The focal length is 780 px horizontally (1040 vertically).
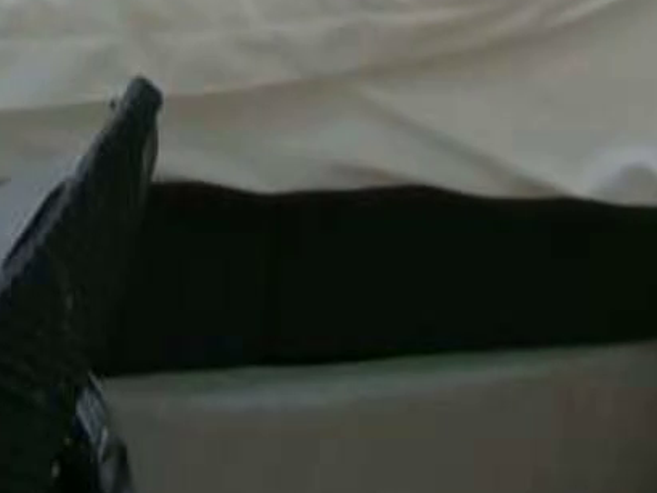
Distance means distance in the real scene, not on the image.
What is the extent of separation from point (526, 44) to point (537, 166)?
0.09m

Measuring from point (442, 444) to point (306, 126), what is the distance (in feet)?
0.91

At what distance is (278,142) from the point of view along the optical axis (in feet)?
2.10

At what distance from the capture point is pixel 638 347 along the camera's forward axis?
0.86m

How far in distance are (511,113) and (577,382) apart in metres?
0.26

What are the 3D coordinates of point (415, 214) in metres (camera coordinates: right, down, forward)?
(0.080, -0.022, 0.714)

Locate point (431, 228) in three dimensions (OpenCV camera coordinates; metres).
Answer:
(0.096, -0.012, 0.723)

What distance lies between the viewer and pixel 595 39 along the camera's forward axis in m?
0.72

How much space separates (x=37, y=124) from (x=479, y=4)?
347mm

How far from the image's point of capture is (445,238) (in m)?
0.73

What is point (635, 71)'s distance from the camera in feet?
2.45

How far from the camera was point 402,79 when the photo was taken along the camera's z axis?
0.66m

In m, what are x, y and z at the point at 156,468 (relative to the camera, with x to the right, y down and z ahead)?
(-0.138, 0.134, 0.686)

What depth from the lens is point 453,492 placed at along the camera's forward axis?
0.79 meters

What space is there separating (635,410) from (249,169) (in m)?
0.52

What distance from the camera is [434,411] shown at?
0.75 metres

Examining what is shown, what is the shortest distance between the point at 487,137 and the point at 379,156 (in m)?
0.10

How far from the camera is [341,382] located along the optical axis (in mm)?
709
